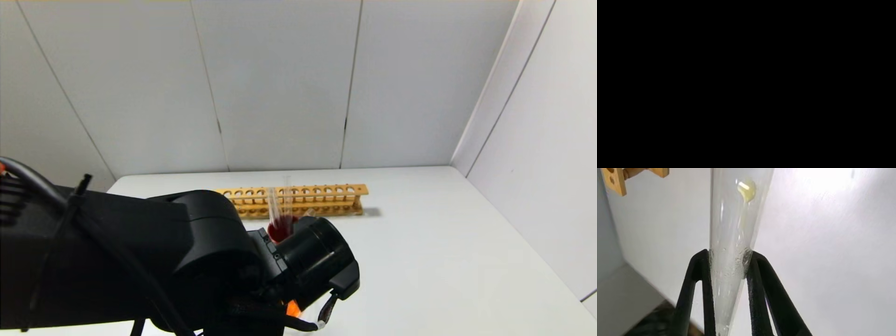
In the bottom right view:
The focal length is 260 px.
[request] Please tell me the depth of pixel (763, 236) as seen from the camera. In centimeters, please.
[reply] 34 cm
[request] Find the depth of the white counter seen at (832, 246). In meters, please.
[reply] 0.29 m
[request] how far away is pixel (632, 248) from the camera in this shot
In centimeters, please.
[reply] 65 cm
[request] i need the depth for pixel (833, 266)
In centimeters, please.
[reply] 30 cm
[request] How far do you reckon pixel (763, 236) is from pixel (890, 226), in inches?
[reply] 6 in
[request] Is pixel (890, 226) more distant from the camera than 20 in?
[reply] no
